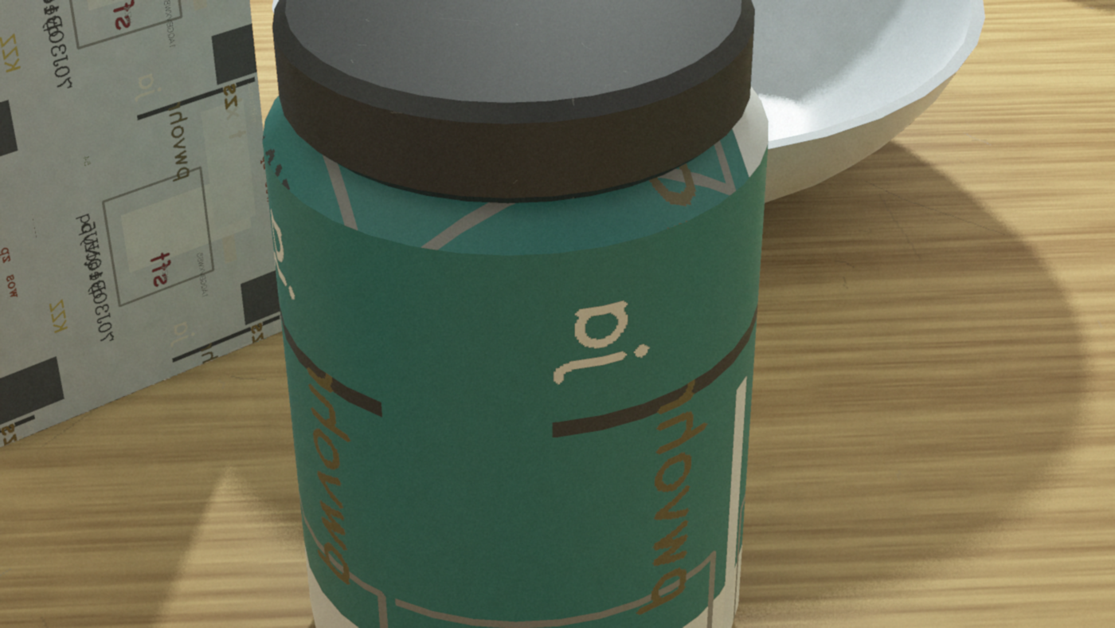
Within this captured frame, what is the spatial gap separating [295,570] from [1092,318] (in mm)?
181

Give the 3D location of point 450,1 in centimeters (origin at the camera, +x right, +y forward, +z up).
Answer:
(-1.5, 26.9, 4.4)

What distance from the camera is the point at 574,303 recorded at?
0.840 feet

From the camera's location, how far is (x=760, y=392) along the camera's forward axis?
38.7 cm

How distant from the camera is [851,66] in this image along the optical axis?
479 mm

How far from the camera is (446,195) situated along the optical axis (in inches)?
9.88

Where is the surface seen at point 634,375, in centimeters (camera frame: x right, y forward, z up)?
(1.1, 26.6, -0.9)

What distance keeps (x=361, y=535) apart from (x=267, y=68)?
0.246 metres

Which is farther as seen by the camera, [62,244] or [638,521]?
[62,244]

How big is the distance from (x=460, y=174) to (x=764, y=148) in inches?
1.98

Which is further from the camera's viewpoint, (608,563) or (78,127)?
(78,127)

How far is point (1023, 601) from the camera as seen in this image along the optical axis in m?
0.335

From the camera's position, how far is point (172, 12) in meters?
0.352

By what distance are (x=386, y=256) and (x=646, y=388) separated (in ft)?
0.138

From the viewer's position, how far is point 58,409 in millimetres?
376

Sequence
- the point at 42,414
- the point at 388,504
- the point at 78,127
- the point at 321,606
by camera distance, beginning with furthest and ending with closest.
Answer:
the point at 42,414 > the point at 78,127 > the point at 321,606 > the point at 388,504

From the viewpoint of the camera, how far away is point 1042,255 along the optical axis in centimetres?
42.9

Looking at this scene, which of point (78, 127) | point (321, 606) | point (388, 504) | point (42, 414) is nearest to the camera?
point (388, 504)

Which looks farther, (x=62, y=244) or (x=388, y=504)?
(x=62, y=244)

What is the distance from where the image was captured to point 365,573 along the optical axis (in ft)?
0.961

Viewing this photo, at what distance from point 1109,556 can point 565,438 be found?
0.419 feet

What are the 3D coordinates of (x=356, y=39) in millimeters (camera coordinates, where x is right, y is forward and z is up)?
(-27, 259, 37)

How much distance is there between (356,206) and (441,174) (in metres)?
0.015
